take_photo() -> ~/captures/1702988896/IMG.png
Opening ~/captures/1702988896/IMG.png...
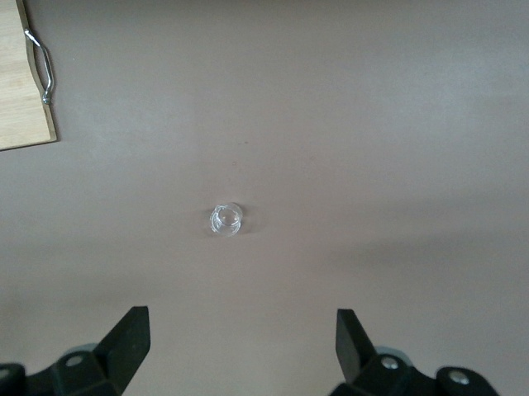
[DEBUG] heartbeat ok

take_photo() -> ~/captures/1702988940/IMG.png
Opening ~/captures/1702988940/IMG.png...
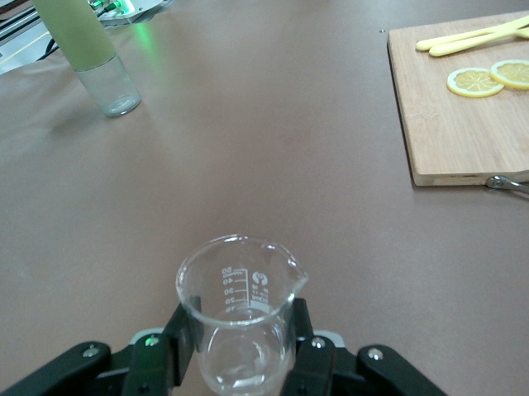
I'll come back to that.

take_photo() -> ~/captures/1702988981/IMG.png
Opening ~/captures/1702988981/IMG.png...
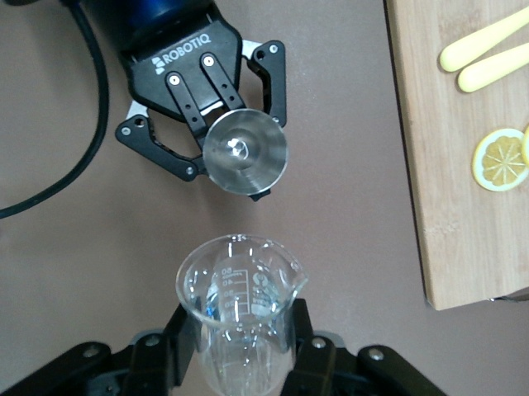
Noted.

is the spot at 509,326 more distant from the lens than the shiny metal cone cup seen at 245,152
Yes
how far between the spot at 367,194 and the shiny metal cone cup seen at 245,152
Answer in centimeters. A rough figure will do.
About 19 centimetres
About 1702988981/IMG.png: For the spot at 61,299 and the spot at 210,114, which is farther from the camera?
The spot at 61,299
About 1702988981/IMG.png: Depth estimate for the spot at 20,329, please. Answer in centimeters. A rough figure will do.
About 34 centimetres
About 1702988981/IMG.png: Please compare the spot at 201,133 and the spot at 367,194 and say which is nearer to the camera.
The spot at 201,133
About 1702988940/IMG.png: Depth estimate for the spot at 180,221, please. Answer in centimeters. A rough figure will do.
About 34 centimetres
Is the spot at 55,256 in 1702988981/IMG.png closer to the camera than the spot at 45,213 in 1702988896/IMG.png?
Yes
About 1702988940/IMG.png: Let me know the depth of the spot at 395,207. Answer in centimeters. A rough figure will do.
About 29 centimetres
